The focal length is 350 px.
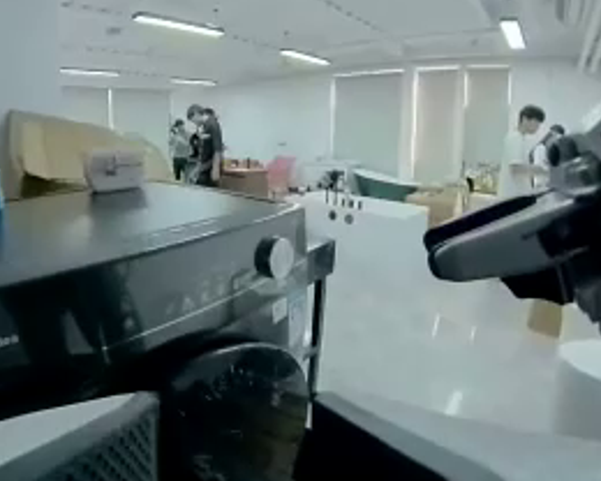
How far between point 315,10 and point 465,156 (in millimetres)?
3244

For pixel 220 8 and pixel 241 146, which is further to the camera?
pixel 241 146

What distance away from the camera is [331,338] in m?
2.296

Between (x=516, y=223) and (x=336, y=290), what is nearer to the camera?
(x=516, y=223)

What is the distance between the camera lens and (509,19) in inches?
126.14

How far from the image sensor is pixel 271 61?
5.313 metres

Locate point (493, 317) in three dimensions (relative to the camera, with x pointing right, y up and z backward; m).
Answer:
(1.485, -0.592, -2.549)

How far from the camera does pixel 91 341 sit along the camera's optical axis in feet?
1.038

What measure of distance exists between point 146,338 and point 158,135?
565.6cm

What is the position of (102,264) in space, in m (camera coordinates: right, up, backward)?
(-0.199, -0.026, -0.317)

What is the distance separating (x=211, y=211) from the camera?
0.542 m

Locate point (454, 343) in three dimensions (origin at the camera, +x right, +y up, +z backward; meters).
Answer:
(1.027, -0.679, -2.236)

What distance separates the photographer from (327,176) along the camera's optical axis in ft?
18.599

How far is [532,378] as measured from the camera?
6.024 feet

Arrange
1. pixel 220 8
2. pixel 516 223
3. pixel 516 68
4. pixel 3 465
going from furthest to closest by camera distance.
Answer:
1. pixel 516 68
2. pixel 220 8
3. pixel 516 223
4. pixel 3 465

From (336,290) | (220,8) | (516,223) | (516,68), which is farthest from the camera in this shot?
(516,68)

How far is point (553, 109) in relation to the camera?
4.525m

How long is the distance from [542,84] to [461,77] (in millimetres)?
1240

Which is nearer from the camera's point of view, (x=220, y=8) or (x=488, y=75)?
(x=220, y=8)

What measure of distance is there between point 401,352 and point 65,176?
2034 millimetres

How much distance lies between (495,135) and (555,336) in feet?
12.641

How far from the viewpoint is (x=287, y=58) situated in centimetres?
537.6

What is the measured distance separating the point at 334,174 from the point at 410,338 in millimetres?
3987
